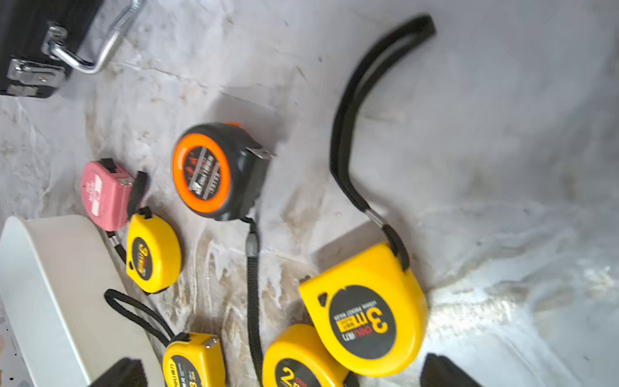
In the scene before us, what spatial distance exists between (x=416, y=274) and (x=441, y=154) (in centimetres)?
5.9

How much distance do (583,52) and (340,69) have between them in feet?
0.313

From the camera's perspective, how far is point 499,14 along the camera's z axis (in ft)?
0.425

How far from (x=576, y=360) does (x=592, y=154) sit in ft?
0.264

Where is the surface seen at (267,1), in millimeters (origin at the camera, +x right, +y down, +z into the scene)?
(-26, -105, 177)

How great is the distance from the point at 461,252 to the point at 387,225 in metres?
0.036

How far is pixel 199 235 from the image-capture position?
23.7 cm

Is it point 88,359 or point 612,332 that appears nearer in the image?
point 612,332

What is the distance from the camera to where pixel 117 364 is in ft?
0.272

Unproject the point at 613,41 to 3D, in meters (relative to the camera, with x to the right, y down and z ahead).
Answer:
(0.107, -0.050, 0.116)

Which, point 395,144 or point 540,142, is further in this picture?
point 395,144

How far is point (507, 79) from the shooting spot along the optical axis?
0.431 feet

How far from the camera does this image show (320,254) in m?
0.185

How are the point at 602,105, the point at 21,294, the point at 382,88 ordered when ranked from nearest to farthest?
the point at 602,105 < the point at 382,88 < the point at 21,294

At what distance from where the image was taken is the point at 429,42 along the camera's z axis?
14.2 centimetres

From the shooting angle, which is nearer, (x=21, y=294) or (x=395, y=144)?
(x=395, y=144)

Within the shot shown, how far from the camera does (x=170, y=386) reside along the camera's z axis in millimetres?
240

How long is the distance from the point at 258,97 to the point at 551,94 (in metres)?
0.144

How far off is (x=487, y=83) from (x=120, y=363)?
167mm

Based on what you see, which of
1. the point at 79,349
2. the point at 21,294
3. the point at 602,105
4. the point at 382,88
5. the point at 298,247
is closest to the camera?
the point at 602,105

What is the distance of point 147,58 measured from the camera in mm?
235

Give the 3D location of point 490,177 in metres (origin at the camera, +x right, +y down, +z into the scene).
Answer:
(0.079, -0.006, 0.139)

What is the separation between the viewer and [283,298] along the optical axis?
8.04 inches
